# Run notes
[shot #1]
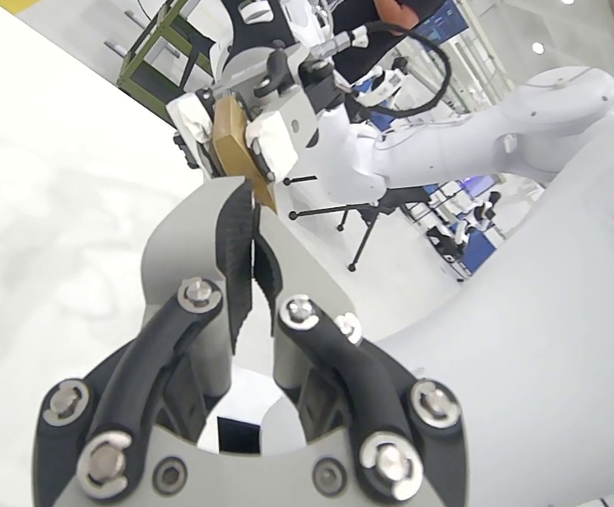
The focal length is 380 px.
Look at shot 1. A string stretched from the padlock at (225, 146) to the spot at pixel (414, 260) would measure 465.1 cm.
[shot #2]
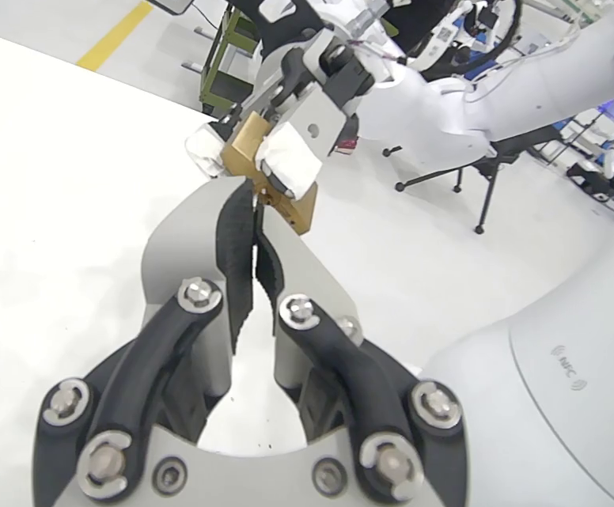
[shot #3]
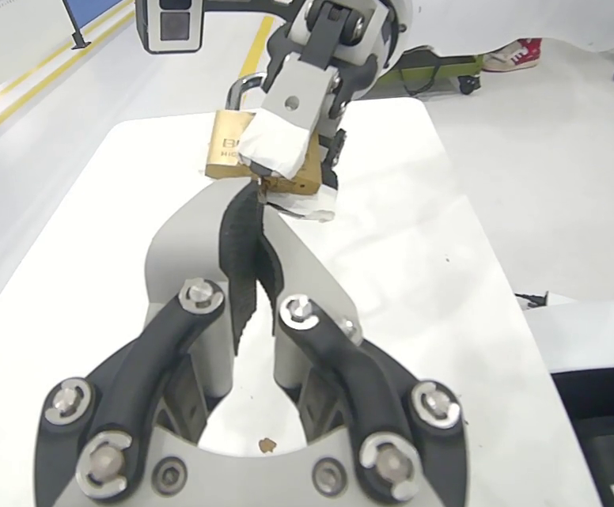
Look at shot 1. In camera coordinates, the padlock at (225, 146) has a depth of 13.0 cm.
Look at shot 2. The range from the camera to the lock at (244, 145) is 13.1 cm.
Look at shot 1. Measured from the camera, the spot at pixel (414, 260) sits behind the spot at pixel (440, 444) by 452.9 cm.
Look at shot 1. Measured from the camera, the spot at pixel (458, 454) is 7.4 cm away.
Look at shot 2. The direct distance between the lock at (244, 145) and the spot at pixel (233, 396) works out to 29.1 cm.
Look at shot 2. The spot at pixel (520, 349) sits 38.6 cm from the camera.
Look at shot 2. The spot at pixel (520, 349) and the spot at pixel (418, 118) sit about 27.9 cm from each other.
